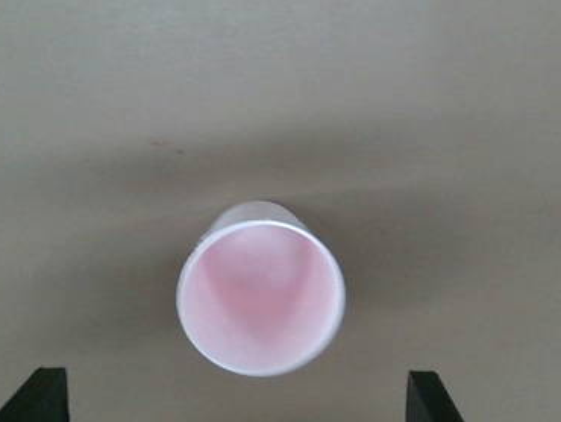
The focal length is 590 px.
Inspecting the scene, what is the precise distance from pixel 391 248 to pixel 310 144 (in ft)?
0.269

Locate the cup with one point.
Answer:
(261,299)

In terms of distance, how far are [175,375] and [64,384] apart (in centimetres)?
22.2

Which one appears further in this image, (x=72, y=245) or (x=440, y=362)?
(x=440, y=362)

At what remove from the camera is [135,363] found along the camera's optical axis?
370 millimetres

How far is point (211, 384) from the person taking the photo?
14.88 inches

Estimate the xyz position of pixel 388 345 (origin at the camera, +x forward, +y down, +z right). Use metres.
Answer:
(0.380, 0.084, 0.068)

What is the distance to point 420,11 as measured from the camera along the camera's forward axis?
32.8cm

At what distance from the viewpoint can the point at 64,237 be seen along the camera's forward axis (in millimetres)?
347

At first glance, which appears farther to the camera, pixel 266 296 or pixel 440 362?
pixel 440 362

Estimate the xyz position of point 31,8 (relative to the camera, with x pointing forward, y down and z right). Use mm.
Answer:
(312, -111, -137)

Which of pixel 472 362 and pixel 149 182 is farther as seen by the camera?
pixel 472 362

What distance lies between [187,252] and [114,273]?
1.79 inches

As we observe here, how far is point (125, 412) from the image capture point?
1.240 feet

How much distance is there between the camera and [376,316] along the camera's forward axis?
0.374 metres

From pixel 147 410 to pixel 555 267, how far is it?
27.2 centimetres

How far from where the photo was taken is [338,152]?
0.346 m

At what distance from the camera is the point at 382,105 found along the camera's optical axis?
0.340 metres
